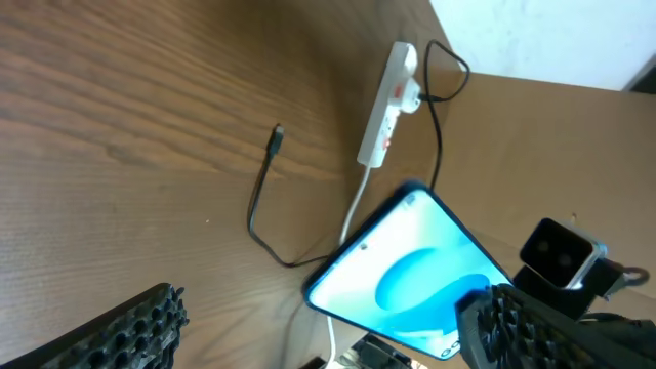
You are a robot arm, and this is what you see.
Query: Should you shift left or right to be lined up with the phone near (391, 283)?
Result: Right
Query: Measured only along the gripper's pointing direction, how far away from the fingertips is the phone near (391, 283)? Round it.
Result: About 5 centimeters
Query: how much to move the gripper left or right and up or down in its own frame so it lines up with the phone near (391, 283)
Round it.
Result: Right by 3 centimeters, down by 4 centimeters
